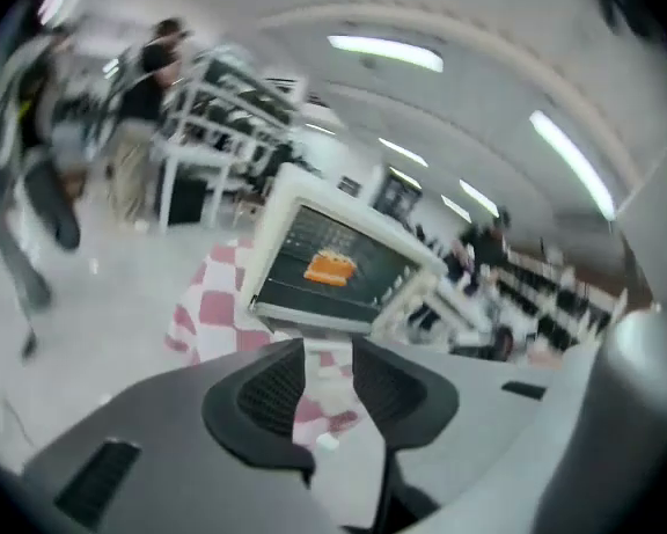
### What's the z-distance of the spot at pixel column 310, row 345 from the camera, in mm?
331 mm

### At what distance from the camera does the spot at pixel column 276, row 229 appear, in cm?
22.4 cm

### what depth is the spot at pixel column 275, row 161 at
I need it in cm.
209.4 cm

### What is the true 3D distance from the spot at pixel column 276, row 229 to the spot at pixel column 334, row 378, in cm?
28.2 cm

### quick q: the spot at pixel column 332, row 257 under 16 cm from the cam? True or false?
False

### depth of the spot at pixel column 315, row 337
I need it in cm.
35.3 cm

